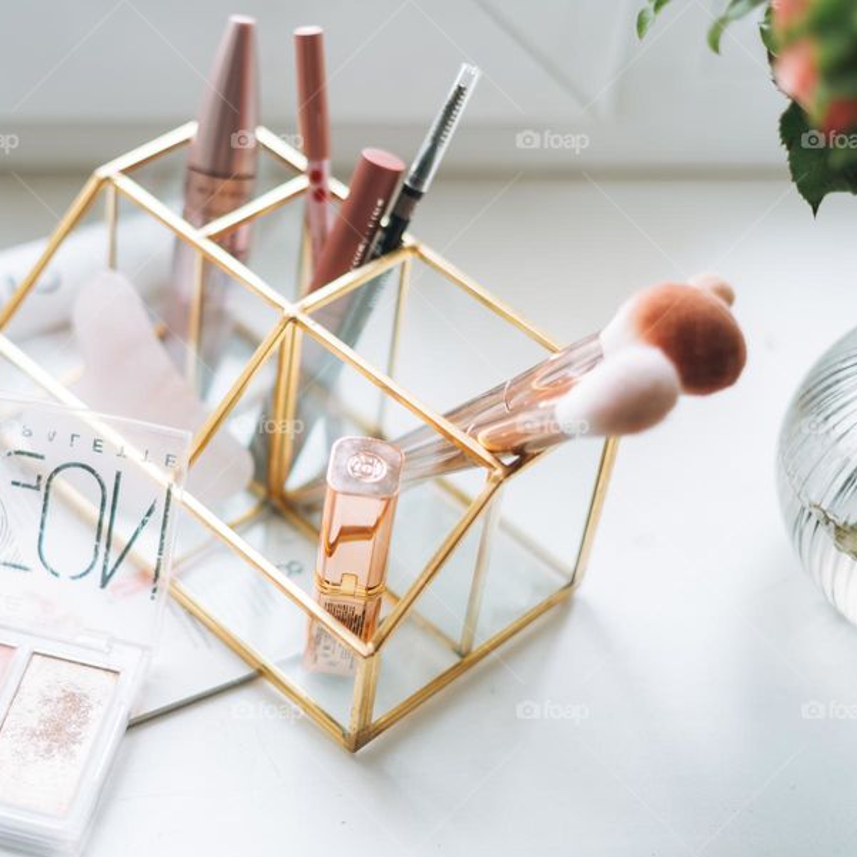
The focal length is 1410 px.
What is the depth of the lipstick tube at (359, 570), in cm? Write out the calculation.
Edge pixels: (368, 437), (338, 675)
Actual span across the line of sight ≈ 9.9 cm
Apparent span = √((368 - 338)² + (675 - 437)²) = 240 px
Distance from the camera = focal length · actual span / apparent span = 1410 · 9.9 / 240 = 58.2 cm
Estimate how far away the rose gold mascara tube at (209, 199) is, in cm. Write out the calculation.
Edge pixels: (245, 16), (190, 380)
Actual span across the line of sight ≈ 17.6 cm
Apparent span = √((245 - 190)² + (380 - 16)²) = 368 px
Distance from the camera = focal length · actual span / apparent span = 1410 · 17.6 / 368 = 67.4 cm
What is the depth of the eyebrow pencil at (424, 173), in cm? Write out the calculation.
Edge pixels: (474, 65), (379, 257)
Actual span across the line of sight ≈ 9.3 cm
Apparent span = √((474 - 379)² + (257 - 65)²) = 214 px
Distance from the camera = focal length · actual span / apparent span = 1410 · 9.3 / 214 = 61.3 cm
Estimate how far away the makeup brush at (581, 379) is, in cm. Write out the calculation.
Edge pixels: (464, 435), (735, 293)
Actual span across the line of sight ≈ 10.0 cm
Apparent span = √((735 - 464)² + (435 - 293)²) = 306 px
Distance from the camera = focal length · actual span / apparent span = 1410 · 10.0 / 306 = 46.1 cm
